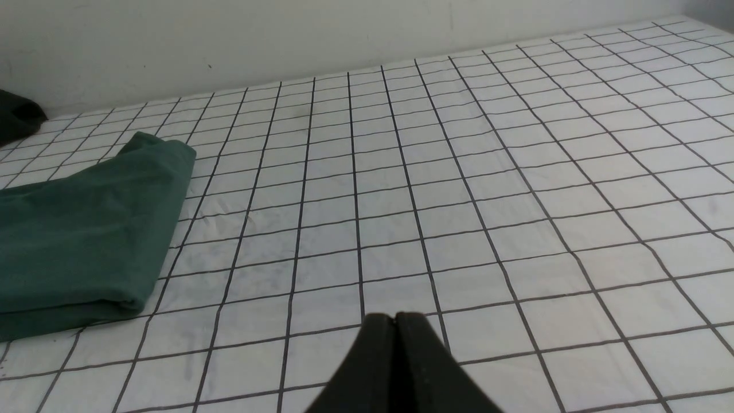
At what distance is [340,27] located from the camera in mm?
717

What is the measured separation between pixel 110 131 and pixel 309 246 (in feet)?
1.348

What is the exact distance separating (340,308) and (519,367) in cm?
11.8

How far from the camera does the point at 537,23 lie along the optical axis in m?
0.738

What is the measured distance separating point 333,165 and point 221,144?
0.158 metres

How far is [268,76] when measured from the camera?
2.452 ft

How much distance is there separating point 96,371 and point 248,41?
51.8cm

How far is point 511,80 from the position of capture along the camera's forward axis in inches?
24.89

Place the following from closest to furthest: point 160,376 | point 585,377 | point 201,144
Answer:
point 585,377, point 160,376, point 201,144

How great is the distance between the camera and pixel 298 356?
31.1 cm

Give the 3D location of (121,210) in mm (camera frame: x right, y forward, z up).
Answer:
(-209, 427, 5)

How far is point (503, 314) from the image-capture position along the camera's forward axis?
1.040ft

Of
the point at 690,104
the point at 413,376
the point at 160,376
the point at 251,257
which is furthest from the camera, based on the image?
the point at 690,104

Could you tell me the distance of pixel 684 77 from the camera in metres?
0.573

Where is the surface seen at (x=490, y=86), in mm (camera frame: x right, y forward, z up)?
(134, 623, 155)

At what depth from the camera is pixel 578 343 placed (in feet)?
0.955

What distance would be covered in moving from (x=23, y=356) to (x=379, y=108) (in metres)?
0.419

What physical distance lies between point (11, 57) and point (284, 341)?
2.135 feet

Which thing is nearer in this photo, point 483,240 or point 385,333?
point 385,333

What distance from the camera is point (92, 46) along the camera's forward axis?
705mm

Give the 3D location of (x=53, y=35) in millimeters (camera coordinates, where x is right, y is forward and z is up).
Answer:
(-432, 693, 240)

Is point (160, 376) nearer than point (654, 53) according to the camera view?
Yes
